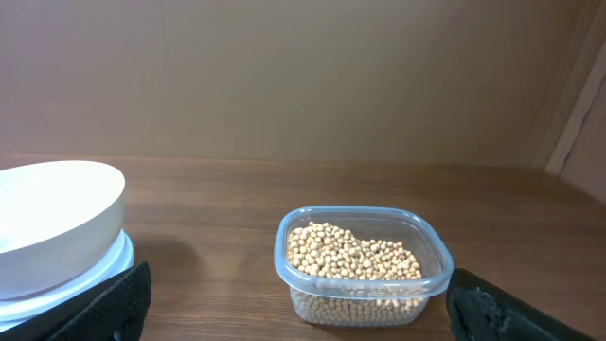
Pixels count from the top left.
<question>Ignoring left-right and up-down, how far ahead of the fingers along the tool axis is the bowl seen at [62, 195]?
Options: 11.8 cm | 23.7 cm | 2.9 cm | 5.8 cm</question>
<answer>23.7 cm</answer>
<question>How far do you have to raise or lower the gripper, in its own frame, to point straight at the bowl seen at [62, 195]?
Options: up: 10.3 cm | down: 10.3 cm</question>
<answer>down: 10.3 cm</answer>
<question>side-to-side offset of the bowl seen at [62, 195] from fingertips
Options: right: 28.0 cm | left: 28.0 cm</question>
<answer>left: 28.0 cm</answer>
